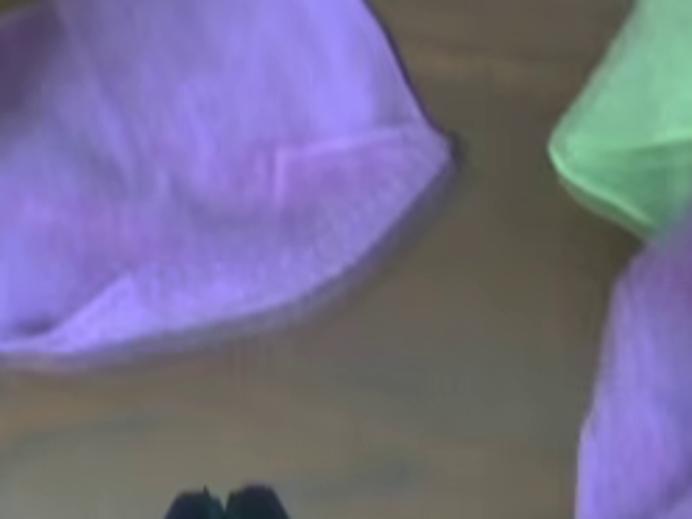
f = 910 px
camera depth of the spot at pixel <657, 224>: 16.0 inches
measured depth of the spot at pixel <467, 347>: 15.7 inches
the spot at pixel <623, 90> range from camera: 15.4 inches
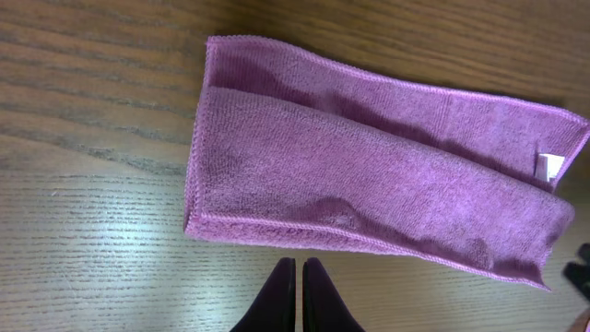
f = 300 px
camera depth of the spot at pixel <494, 206>: 9.0 inches
measured depth of the spot at pixel <31, 199>: 6.3 inches
the spot at pixel <71, 234> range from camera: 6.7 inches
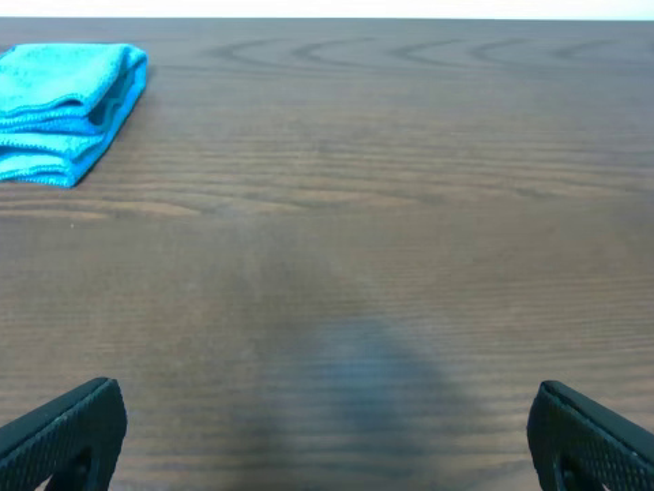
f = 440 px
camera depth of the spot at pixel <409, 261>: 11.5 inches
measured depth of the spot at pixel <544, 347>: 10.0 inches
the spot at pixel <359, 280> range from camera: 11.0 inches
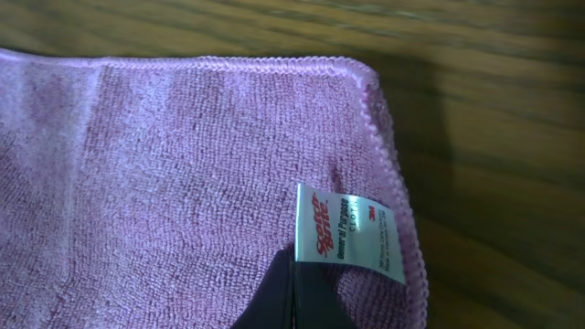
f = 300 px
camera depth of the spot at pixel <33, 156>: 5.7 inches
measured depth of the spot at pixel <444, 131>: 3.4 inches
the spot at pixel <360, 207> range from camera: 3.6 inches
